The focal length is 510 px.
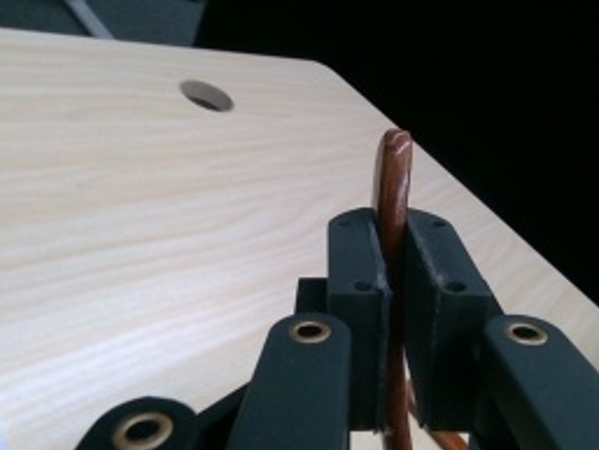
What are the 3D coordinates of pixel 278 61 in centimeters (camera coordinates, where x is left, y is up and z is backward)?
(2.4, 19.5, -60.4)

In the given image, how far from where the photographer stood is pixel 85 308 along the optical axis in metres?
0.254

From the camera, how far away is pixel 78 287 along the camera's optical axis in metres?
0.261

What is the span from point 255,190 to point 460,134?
40.57 inches

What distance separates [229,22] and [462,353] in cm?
166.0

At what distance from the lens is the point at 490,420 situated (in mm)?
71

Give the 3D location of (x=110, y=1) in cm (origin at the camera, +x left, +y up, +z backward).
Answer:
(78.1, 93.4, -215.4)

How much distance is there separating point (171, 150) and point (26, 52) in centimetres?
13.3

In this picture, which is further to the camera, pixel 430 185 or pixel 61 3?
pixel 61 3

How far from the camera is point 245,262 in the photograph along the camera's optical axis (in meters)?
0.325

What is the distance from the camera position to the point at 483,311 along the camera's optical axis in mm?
74

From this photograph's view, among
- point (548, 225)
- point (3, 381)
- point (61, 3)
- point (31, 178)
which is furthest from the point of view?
point (61, 3)

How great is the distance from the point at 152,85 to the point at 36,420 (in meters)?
0.301

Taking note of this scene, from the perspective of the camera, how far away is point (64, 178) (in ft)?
1.025

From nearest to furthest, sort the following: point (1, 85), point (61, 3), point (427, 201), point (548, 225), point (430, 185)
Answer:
point (1, 85), point (427, 201), point (430, 185), point (548, 225), point (61, 3)

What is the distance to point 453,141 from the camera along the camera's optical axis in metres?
1.307

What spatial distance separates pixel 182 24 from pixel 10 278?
229.3 centimetres

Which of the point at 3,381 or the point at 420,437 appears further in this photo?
the point at 420,437

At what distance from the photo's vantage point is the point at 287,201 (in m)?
0.395

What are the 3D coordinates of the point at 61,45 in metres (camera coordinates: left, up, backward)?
(0.190, 0.145, -0.420)

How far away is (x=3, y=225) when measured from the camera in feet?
0.883

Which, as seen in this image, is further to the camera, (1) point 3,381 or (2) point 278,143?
(2) point 278,143

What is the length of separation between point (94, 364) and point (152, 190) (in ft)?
0.440
